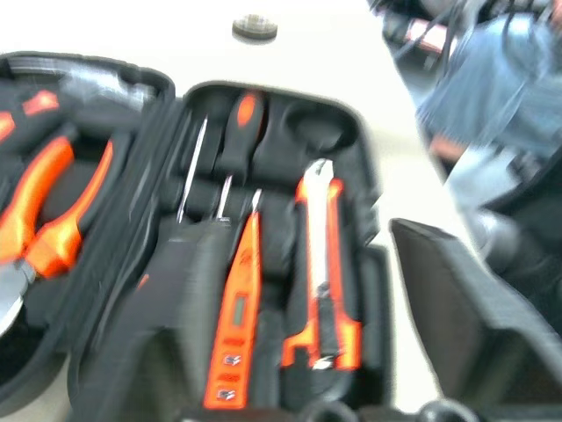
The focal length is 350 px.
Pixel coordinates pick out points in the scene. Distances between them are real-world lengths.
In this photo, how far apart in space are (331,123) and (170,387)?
0.772 ft

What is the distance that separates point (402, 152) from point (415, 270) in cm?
23.1

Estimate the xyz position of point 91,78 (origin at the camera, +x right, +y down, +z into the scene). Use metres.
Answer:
(-0.139, -0.098, 0.253)

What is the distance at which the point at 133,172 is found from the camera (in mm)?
200

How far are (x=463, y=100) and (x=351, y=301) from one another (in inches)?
33.25

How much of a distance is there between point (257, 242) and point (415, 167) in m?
0.165

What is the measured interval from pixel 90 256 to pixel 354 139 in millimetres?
189

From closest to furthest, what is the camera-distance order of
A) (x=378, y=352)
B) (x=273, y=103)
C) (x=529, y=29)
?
(x=378, y=352) → (x=273, y=103) → (x=529, y=29)

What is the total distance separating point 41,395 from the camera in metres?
0.142

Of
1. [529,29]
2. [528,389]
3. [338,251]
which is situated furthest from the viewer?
[529,29]

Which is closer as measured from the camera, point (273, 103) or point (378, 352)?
point (378, 352)

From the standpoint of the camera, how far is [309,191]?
0.719 ft

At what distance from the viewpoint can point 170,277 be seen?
0.229 ft

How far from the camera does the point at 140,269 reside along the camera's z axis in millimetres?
170

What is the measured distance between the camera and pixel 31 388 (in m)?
0.134

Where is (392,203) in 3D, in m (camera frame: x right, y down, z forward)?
(0.081, -0.006, 0.254)

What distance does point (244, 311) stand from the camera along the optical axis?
165 millimetres

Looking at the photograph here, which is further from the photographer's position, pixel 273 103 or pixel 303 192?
pixel 273 103

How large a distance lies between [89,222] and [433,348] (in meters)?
0.169

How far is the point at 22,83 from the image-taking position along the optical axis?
0.241 m

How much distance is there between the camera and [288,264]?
0.619ft

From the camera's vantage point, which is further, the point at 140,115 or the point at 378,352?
the point at 140,115

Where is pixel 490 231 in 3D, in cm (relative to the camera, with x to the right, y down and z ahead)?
(23.1, 2.1, 38.3)
